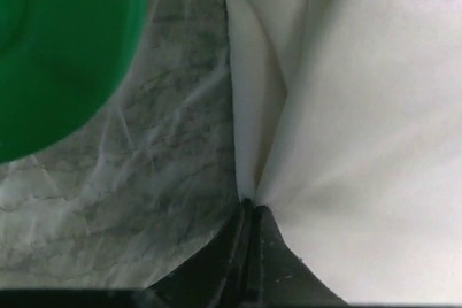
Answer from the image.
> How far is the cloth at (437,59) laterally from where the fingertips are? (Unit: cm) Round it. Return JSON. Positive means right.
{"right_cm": 5}
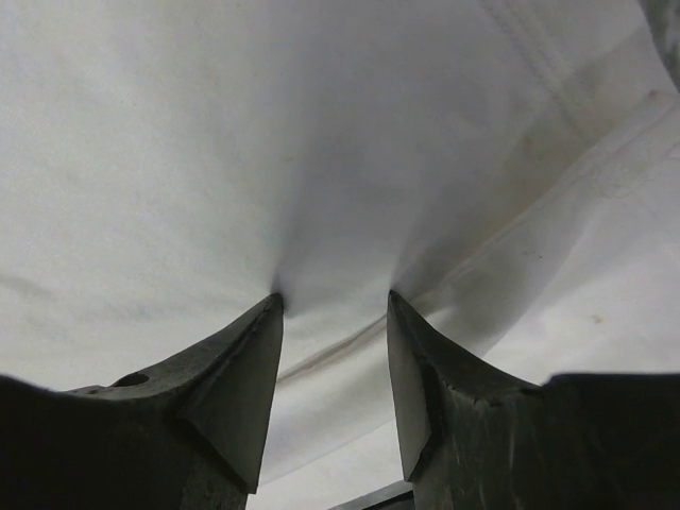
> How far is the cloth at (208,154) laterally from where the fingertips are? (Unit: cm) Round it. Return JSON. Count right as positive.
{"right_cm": -3}
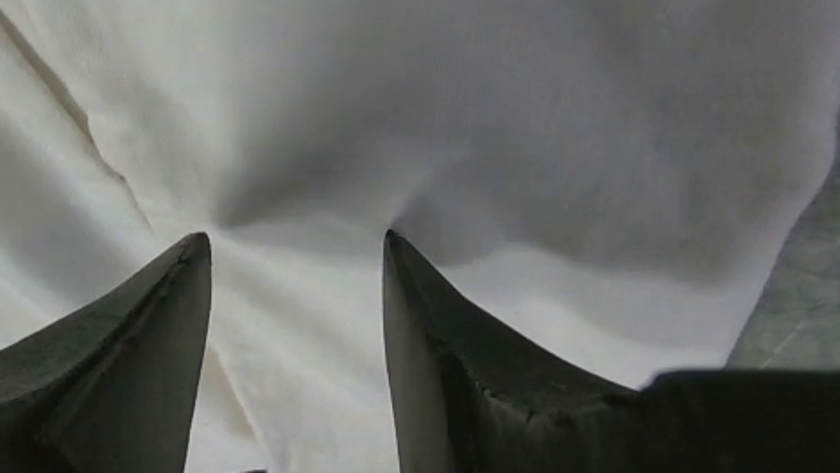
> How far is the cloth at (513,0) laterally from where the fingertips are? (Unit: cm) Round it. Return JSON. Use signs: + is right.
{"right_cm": 3}
